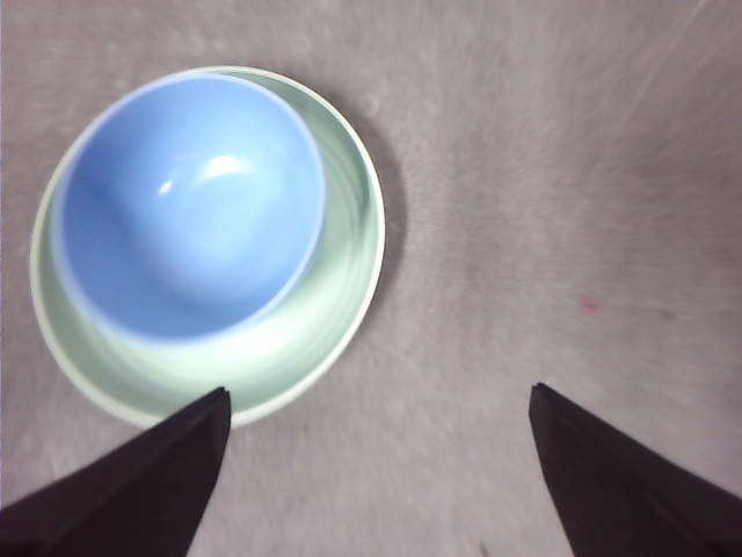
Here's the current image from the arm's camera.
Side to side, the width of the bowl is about 135 mm.
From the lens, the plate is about 290 mm away.
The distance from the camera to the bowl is 312 mm.
